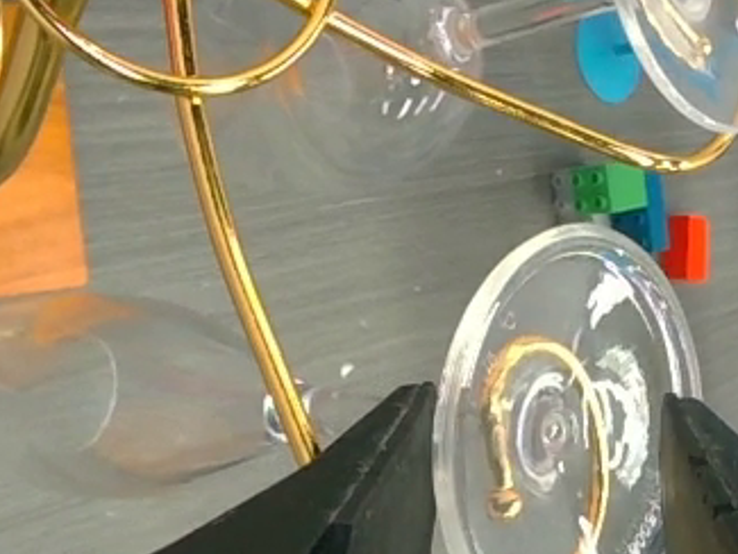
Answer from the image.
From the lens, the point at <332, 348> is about fifty-six centimetres away.
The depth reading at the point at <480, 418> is fourteen centimetres.
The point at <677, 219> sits seventy-four centimetres from the camera.
